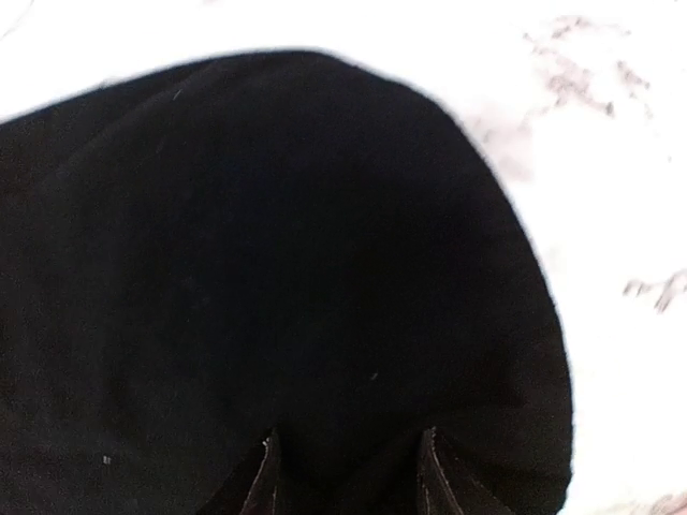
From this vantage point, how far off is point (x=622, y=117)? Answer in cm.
11.1 cm
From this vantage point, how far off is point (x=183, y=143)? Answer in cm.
10.9 cm
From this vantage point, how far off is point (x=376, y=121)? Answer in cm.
10.7 cm
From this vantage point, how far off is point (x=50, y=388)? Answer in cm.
9.5 cm
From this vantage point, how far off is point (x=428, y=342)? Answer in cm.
9.5 cm
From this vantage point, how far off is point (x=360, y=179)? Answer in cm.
10.5 cm
